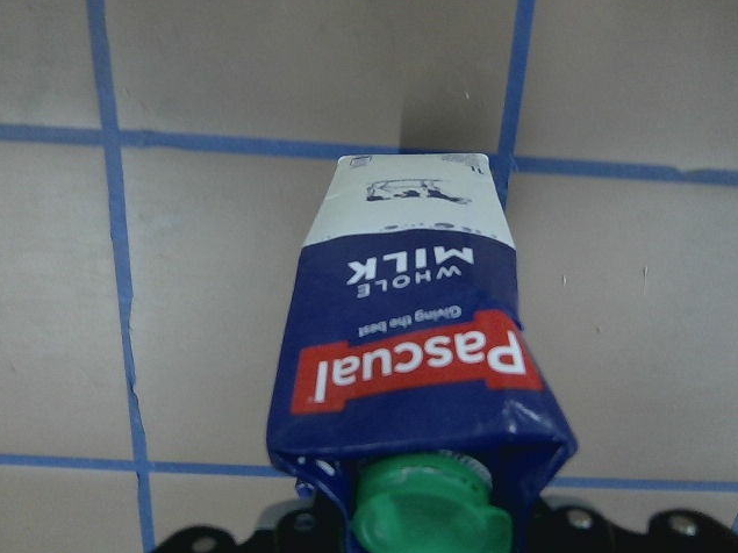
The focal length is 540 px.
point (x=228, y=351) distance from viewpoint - 374 millimeters
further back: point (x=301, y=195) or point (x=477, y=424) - point (x=301, y=195)
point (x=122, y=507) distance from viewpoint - 421 millimeters
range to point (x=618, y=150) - 331 millimeters
